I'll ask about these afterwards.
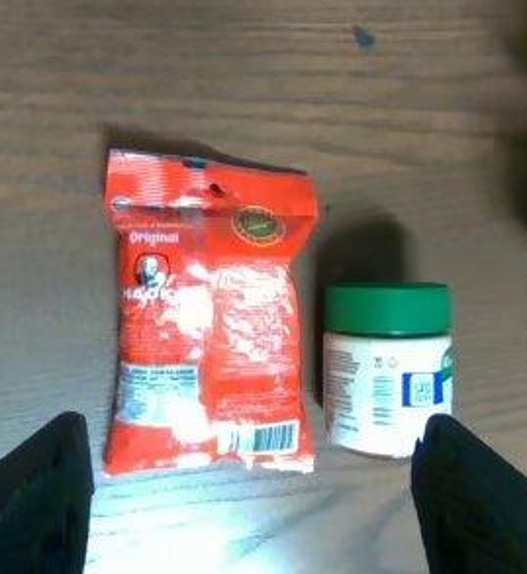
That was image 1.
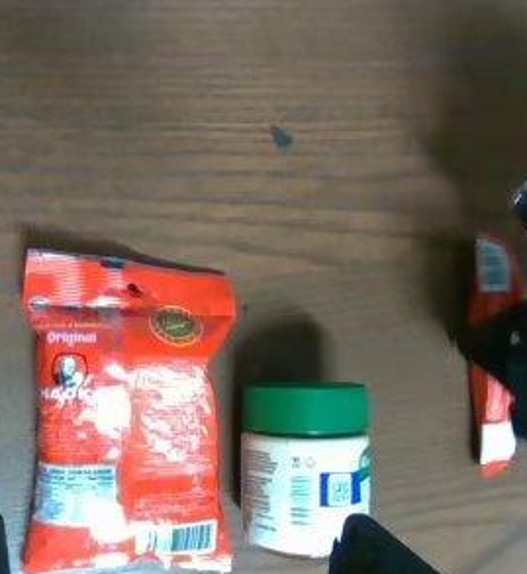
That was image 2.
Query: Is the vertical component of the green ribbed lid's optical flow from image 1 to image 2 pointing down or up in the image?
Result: down
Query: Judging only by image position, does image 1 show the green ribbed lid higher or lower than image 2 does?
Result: higher
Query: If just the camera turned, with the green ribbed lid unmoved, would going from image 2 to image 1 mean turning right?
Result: no
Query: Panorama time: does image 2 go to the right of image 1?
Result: yes
